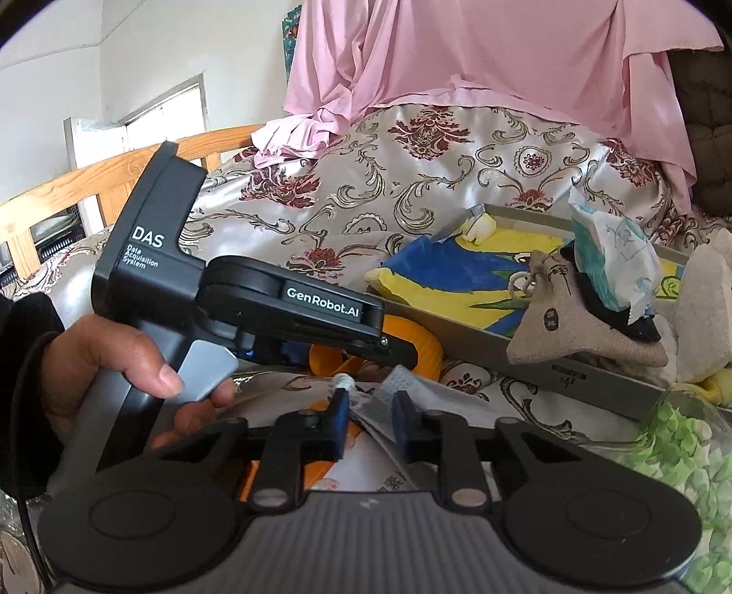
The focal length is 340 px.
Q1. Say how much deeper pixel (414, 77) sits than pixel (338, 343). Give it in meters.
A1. approximately 0.591 m

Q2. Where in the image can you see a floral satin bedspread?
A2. (412, 192)

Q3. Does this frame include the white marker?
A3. no

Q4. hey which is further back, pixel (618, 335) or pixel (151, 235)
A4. pixel (618, 335)

